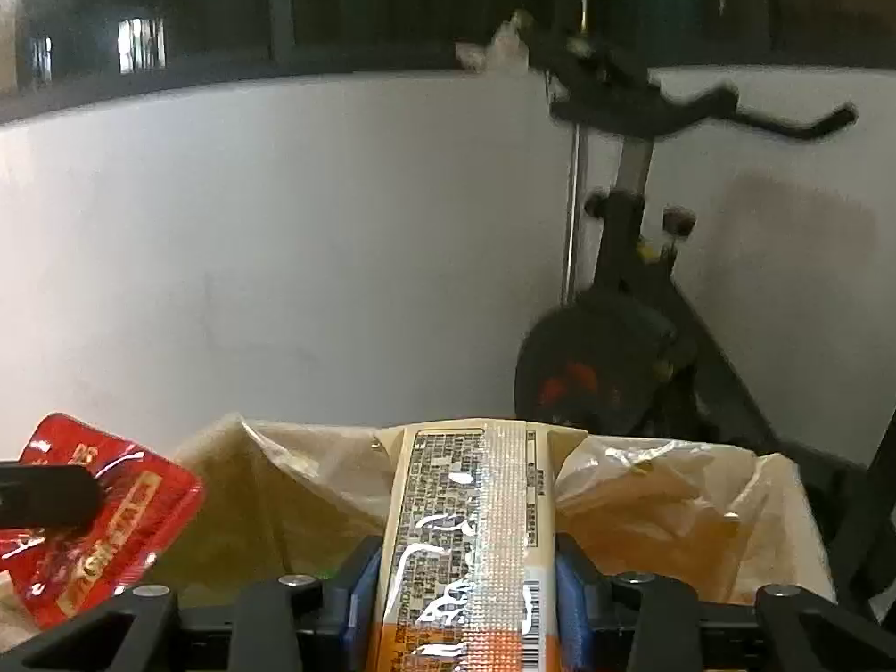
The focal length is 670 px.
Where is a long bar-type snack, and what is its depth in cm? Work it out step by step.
Position in the image: (468, 553)
Opposite edges: (380, 575), (552, 573)
Span in pixels = √((552 - 380)² + (575 - 573)²) = 172 px
Physical span ≈ 3.1 cm
Depth = focal length · physical span / span in pixels = 670 · 3.1 / 172 = 12.1 cm
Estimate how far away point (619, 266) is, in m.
1.067
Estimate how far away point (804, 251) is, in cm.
103.9
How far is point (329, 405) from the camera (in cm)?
122.7
